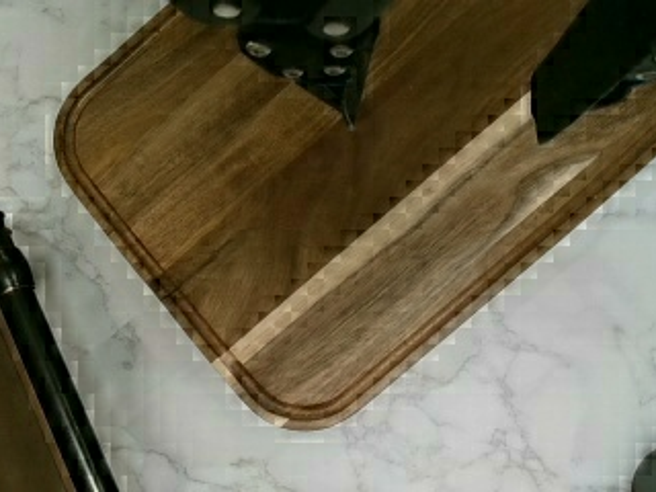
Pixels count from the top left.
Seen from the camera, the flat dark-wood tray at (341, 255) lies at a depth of 439 mm.
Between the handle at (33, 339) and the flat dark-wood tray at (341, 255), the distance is 201 mm.
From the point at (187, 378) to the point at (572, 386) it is 266 mm.
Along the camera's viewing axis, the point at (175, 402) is 453 mm out.
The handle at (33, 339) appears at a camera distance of 381 mm.
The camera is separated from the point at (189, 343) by 456 mm.
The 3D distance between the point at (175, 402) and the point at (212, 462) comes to 49 mm.
